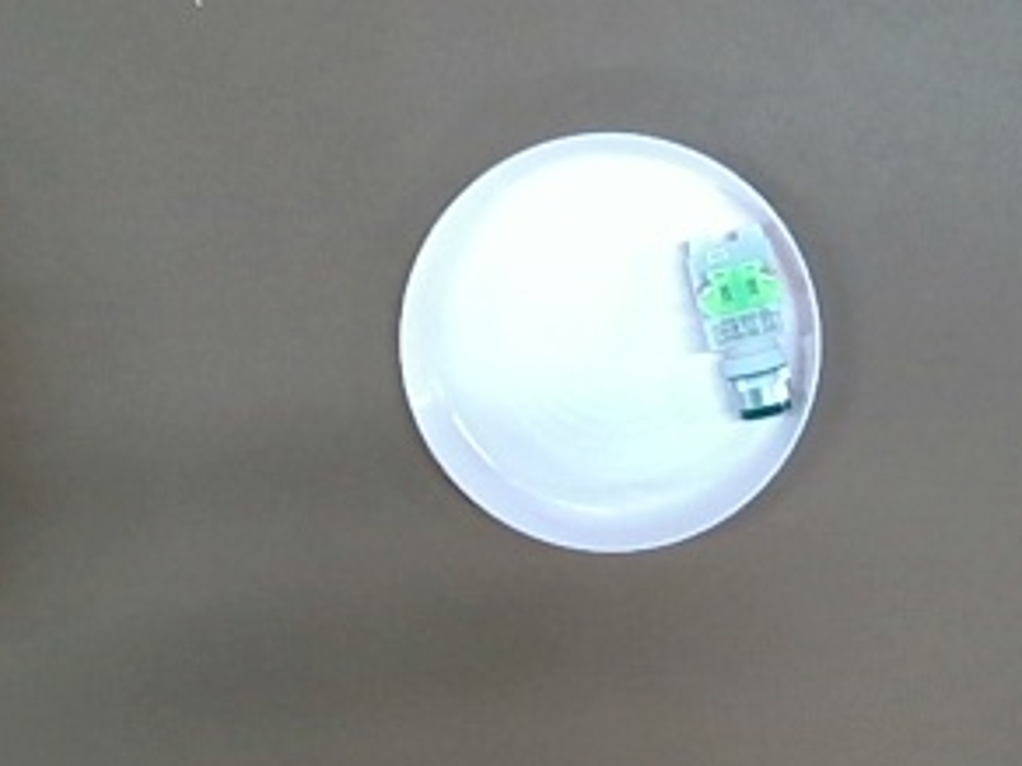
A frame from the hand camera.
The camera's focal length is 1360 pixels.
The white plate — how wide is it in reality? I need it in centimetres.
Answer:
18.3 centimeters.
